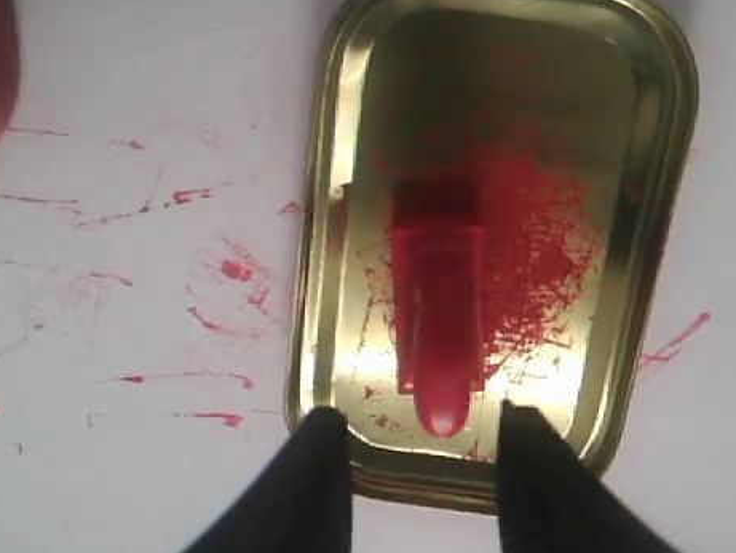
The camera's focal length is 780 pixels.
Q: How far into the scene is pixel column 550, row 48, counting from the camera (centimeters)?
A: 17.3
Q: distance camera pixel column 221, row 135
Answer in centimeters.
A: 18.8
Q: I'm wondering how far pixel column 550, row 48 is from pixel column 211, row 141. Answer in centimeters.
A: 8.2
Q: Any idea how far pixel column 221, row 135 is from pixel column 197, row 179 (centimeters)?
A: 1.3
